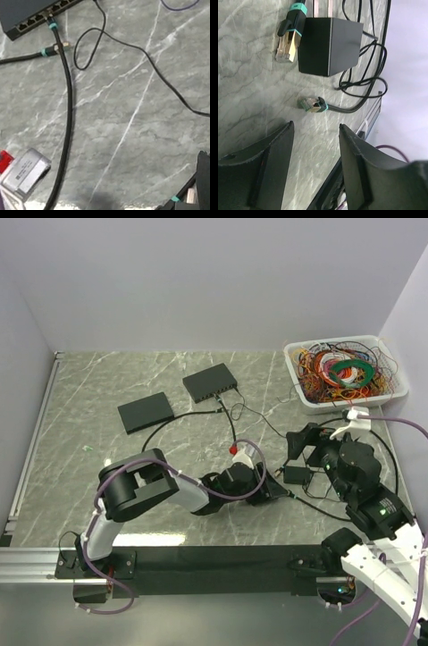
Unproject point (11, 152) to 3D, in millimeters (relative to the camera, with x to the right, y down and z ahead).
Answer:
(-124, 63, 466)

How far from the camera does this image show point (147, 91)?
43.6cm

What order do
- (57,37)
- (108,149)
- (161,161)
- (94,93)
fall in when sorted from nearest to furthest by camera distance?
(161,161) < (108,149) < (94,93) < (57,37)

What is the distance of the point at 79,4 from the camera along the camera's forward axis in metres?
0.541

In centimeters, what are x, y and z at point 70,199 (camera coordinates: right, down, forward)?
(-4.0, 11.0, 40.8)

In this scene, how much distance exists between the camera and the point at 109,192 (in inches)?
15.58

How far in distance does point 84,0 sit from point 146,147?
261 millimetres

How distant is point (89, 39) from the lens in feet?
1.651

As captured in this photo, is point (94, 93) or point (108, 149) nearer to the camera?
point (108, 149)

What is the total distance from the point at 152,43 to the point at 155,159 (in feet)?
0.516

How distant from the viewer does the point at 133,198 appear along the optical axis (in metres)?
0.383

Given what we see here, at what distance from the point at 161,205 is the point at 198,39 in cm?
20.9

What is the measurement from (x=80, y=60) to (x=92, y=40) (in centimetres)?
3.4

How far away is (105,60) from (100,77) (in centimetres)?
2.6

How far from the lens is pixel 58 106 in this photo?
0.472 meters

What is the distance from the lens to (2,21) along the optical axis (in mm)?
548

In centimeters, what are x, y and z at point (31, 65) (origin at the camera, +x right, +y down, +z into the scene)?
(-10.9, -5.8, 52.1)

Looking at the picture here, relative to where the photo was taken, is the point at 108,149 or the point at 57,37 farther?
the point at 57,37

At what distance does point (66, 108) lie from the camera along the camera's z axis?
46.5 centimetres

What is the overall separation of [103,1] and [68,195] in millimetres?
286

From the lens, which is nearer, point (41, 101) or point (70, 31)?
point (41, 101)

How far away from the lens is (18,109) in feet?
1.616

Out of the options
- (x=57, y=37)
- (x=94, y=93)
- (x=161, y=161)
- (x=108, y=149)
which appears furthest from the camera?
(x=57, y=37)
